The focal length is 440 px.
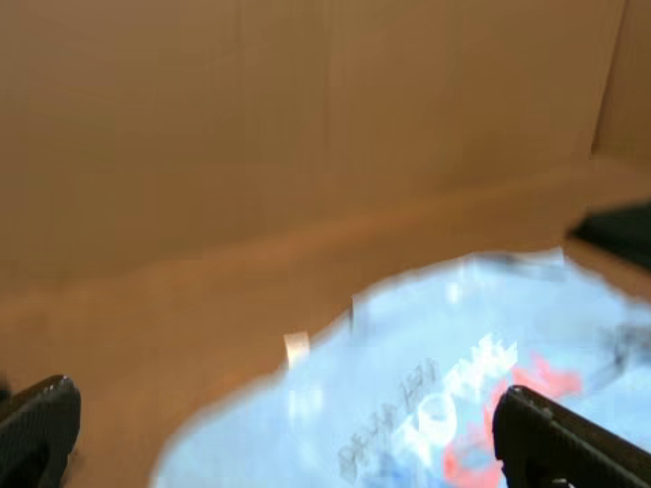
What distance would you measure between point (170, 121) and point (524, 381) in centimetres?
49.8

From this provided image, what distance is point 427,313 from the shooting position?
53.7cm

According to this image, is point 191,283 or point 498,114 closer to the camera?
point 191,283

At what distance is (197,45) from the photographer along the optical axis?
519 millimetres

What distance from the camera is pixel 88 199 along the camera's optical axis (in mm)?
534

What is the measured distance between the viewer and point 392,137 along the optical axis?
0.729 meters

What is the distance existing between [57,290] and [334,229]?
0.404 meters

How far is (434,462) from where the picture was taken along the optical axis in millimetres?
376

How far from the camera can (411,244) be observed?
0.669 m

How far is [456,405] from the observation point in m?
0.425

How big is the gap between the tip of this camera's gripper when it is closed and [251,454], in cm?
31.9

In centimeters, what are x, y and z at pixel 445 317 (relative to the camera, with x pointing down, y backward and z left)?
(8.7, -53.1, -14.0)

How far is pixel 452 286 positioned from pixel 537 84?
0.491 meters

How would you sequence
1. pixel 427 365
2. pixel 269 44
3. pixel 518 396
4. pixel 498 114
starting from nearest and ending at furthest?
1. pixel 518 396
2. pixel 427 365
3. pixel 269 44
4. pixel 498 114

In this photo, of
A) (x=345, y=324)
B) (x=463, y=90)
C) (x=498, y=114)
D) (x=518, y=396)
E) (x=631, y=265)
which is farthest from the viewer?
(x=498, y=114)

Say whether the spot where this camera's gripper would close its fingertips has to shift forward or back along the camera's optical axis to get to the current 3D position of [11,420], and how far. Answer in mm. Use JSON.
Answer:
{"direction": "back", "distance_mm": 26}

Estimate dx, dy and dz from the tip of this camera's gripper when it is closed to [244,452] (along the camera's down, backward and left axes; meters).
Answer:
(0.146, -0.280, 0.061)

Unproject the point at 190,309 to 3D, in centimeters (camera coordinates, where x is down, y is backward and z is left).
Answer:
(8.1, -52.9, 16.6)

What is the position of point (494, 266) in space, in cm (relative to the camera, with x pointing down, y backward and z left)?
(3.1, -62.1, -22.9)

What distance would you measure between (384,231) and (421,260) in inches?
3.60

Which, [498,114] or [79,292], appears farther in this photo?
[498,114]

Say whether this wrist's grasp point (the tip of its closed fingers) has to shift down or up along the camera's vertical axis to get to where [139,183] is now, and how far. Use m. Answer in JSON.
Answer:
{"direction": "up", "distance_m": 0.113}

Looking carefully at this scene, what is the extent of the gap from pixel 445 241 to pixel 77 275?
526mm

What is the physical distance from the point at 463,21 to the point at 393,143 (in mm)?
209

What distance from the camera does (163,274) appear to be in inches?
23.27

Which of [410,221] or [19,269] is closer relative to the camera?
[19,269]

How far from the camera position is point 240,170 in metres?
0.620
